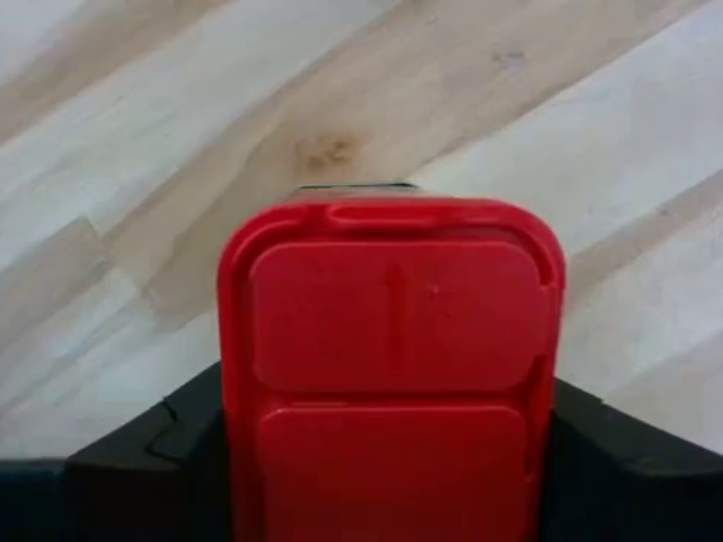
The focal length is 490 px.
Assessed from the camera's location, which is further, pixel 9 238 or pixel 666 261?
pixel 666 261

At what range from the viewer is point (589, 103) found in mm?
149

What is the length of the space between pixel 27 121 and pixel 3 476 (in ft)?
0.442

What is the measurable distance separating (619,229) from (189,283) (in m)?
0.139

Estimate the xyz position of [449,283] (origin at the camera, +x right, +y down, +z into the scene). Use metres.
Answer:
(0.012, 0.002, 0.066)

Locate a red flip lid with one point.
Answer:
(393, 301)

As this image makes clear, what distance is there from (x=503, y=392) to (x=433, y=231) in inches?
1.01

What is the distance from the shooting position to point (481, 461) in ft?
0.234

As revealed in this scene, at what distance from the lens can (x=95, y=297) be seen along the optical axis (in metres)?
0.150

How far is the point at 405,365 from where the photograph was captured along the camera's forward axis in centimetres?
6.8

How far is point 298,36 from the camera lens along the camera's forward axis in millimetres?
134

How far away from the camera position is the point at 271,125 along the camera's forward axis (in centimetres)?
14.0

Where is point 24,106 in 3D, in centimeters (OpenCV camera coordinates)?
(-9.6, -4.7, 13.1)

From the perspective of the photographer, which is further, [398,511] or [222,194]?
[222,194]

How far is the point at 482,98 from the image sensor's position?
0.475 feet

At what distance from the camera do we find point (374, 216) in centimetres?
6.5

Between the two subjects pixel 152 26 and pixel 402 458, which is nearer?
pixel 402 458

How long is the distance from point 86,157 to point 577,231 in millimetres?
152
